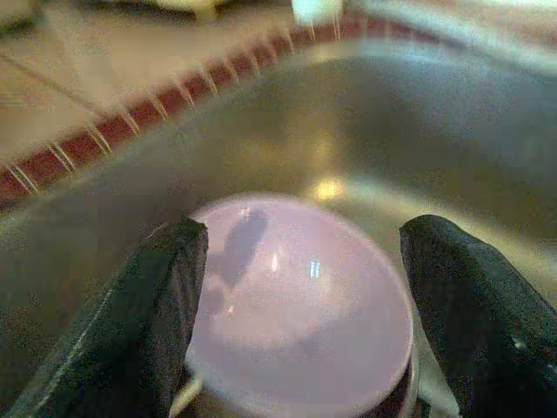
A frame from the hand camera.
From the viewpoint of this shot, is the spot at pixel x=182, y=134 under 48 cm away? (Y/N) Y
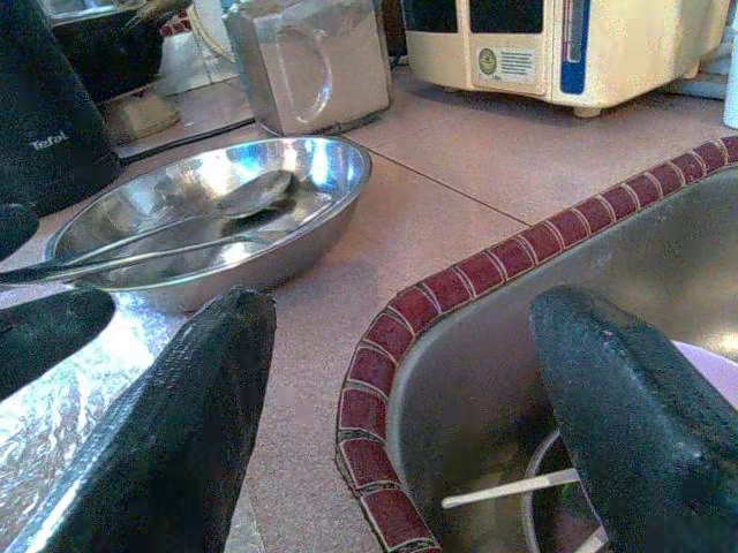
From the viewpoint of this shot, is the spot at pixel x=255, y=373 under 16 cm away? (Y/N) Y
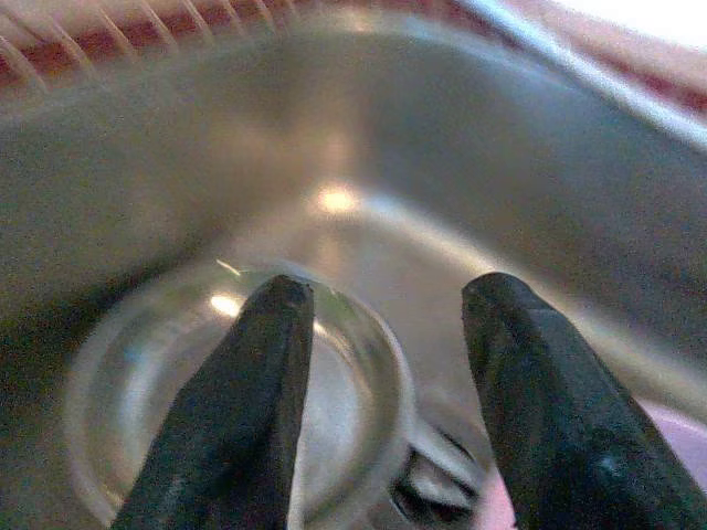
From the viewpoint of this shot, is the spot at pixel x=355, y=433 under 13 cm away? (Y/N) N
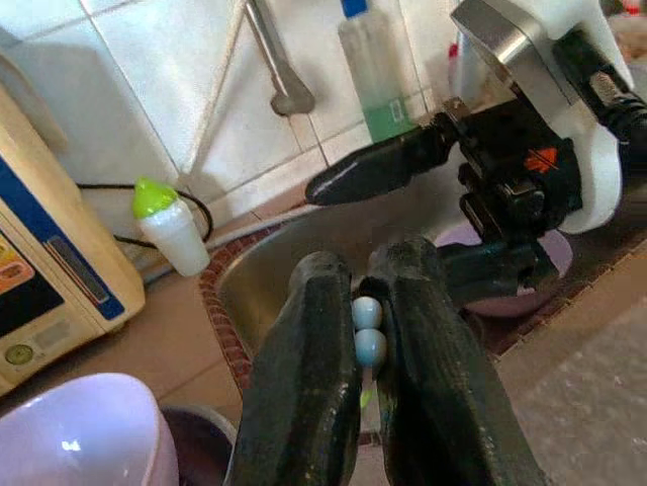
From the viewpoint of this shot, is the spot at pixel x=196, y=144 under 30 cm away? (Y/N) N
